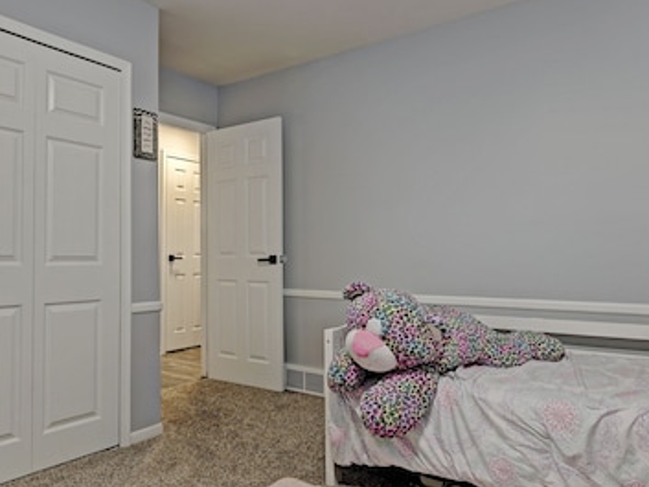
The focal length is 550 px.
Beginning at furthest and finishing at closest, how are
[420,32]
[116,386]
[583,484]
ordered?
[420,32] > [116,386] > [583,484]

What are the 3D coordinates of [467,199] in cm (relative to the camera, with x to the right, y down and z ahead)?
(87, -27, 337)

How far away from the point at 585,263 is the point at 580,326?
0.34 meters

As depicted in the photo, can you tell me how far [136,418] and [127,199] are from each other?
1.18 meters

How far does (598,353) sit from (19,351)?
279cm

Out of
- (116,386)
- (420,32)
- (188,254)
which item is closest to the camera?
(116,386)

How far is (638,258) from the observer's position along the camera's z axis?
9.24 ft

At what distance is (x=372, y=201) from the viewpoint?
3.74 metres

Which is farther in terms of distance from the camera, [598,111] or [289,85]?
[289,85]

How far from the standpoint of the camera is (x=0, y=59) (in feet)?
7.72

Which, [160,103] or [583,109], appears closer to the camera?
[583,109]

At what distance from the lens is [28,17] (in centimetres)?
250

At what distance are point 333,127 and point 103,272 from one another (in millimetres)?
1932

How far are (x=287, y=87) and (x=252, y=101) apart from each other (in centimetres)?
35

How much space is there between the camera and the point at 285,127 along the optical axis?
4.16m

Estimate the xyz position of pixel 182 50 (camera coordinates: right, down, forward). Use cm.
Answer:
(-99, -134, 381)

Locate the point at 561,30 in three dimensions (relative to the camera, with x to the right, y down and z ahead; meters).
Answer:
(1.30, -1.17, 3.06)

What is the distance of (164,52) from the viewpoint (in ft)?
12.6

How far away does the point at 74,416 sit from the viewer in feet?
8.58

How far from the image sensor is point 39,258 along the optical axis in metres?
2.48

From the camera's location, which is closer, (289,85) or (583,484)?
(583,484)

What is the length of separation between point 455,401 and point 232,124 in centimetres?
314

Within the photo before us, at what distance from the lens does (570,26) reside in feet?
9.94
